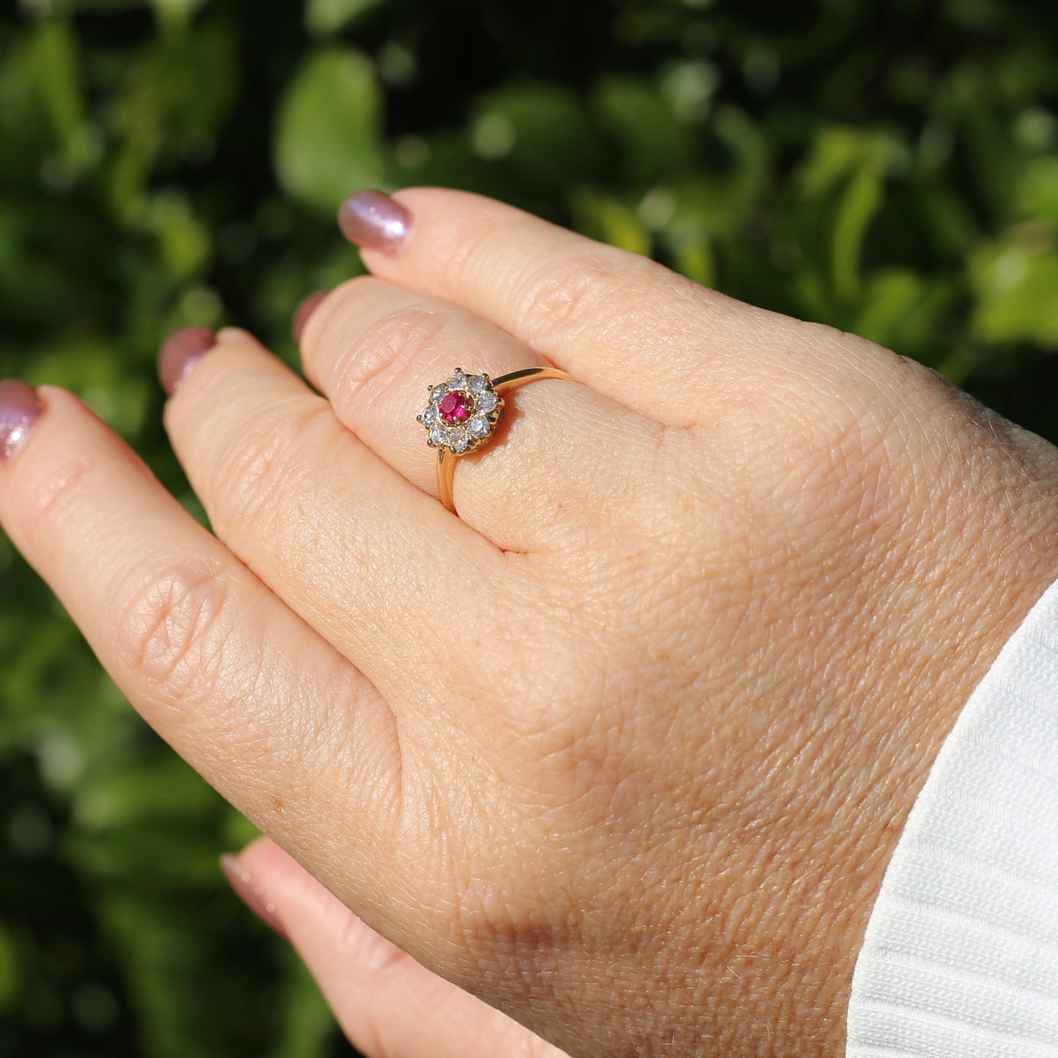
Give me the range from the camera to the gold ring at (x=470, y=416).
22.3cm

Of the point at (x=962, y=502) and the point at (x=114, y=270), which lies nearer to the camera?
the point at (x=962, y=502)

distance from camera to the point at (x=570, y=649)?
21.3cm

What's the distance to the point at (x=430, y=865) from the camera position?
22.0cm

